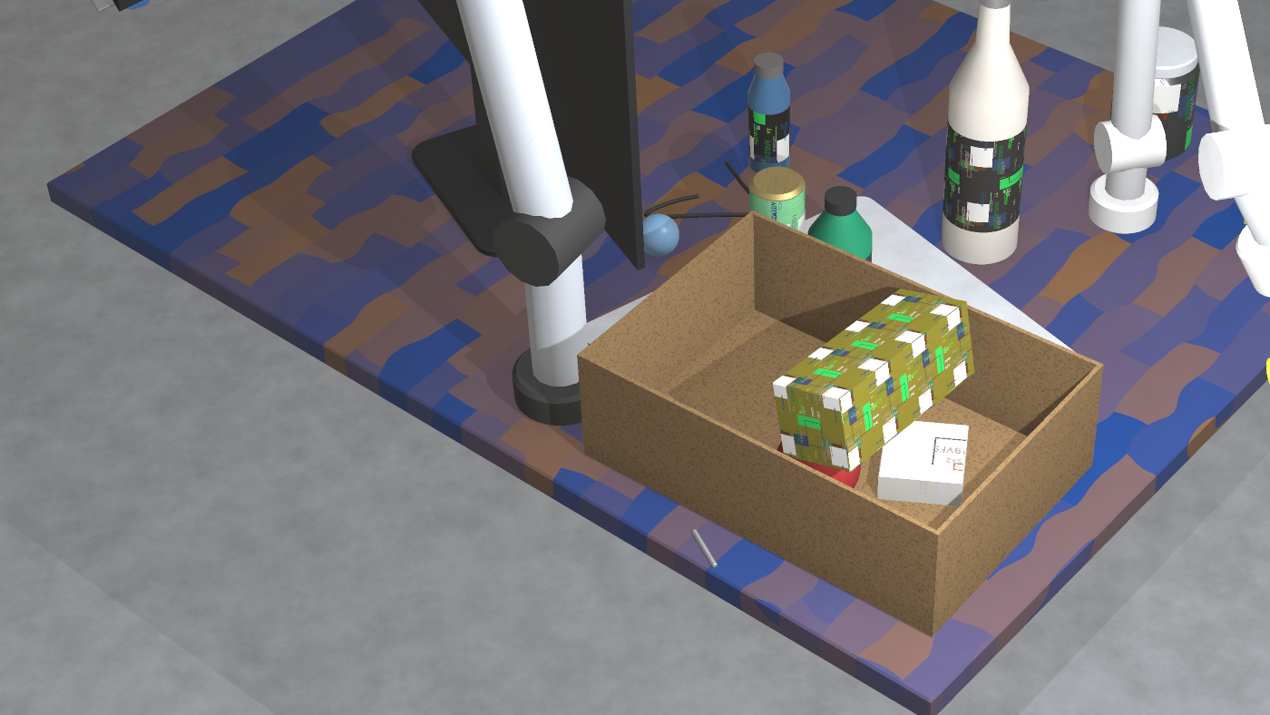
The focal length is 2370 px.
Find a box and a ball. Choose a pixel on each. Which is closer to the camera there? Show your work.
Box: at (874, 379), depth ≈ 200.0 cm
Ball: at (659, 234), depth ≈ 237.0 cm
Comparison: 200.0 < 237.0
Closer: box
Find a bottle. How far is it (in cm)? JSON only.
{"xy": [768, 114], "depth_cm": 244.7}
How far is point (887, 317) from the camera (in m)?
2.087
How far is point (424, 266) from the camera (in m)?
2.404
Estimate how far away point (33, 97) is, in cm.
432.2
